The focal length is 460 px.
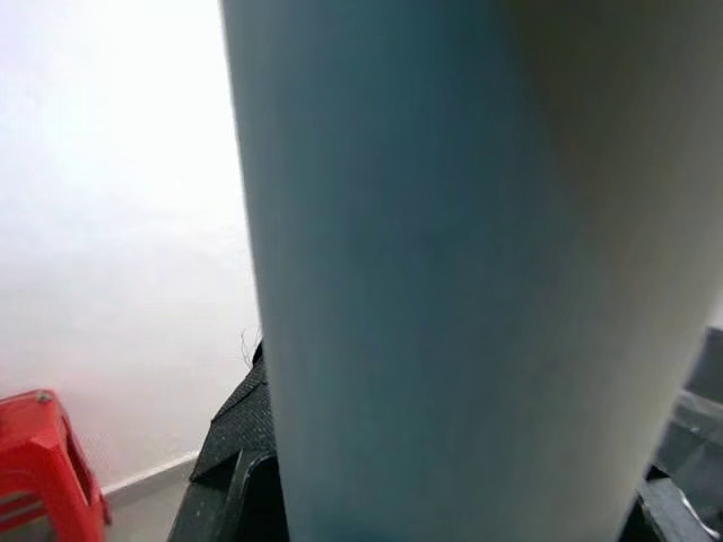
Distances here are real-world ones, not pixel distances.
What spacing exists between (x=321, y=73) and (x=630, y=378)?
47mm

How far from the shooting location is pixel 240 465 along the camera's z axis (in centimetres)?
6.3

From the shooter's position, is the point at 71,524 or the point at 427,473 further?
the point at 71,524

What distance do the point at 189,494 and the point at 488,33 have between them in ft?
0.220

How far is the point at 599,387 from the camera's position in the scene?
0.165 feet

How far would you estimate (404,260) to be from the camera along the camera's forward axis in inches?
1.74

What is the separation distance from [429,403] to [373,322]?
12 mm

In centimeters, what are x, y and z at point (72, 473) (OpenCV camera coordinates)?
(-57.5, 42.0, 88.2)

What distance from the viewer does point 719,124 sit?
4.1 centimetres

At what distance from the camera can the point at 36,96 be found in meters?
0.843

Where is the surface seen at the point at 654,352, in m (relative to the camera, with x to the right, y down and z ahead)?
(0.033, 0.010, 0.050)

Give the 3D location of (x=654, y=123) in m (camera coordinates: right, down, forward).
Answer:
(0.026, -0.012, 0.040)

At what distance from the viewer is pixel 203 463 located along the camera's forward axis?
0.216ft

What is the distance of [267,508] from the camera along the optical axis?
0.063 m

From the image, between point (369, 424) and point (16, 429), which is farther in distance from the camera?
point (16, 429)

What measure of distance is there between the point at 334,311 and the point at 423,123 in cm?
2.1

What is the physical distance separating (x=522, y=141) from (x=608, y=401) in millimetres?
33

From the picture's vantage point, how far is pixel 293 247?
0.157 ft

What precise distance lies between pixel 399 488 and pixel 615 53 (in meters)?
0.052

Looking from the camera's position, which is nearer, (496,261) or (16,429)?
(496,261)

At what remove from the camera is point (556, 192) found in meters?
0.041
